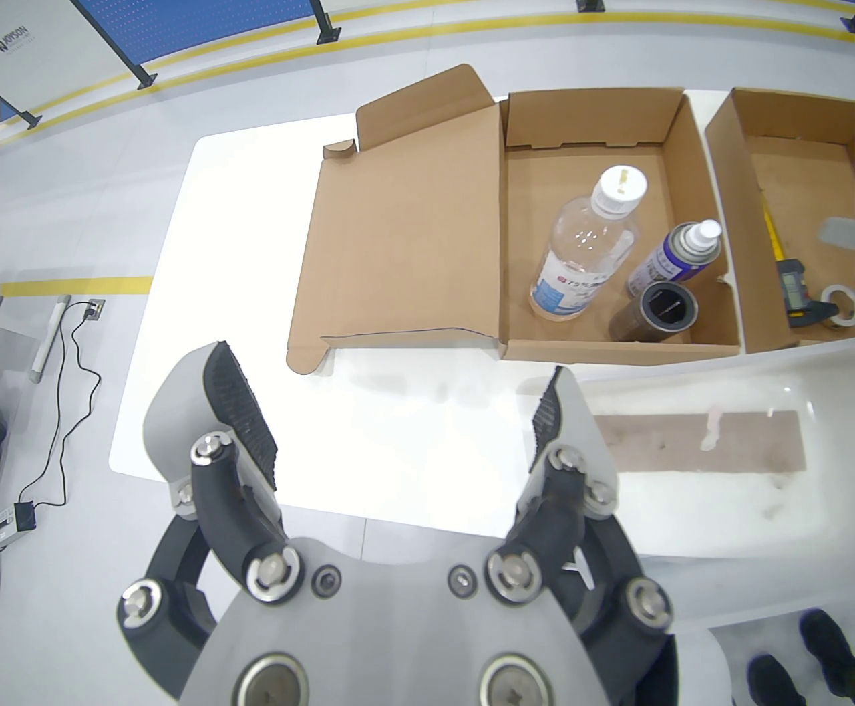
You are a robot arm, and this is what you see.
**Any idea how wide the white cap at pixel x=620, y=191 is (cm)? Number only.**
2.9

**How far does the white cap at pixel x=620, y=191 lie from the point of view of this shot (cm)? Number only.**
20.2

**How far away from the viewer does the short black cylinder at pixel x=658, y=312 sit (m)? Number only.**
0.299

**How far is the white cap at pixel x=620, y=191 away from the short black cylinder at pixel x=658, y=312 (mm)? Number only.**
157

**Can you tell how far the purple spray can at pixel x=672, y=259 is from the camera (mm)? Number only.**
279

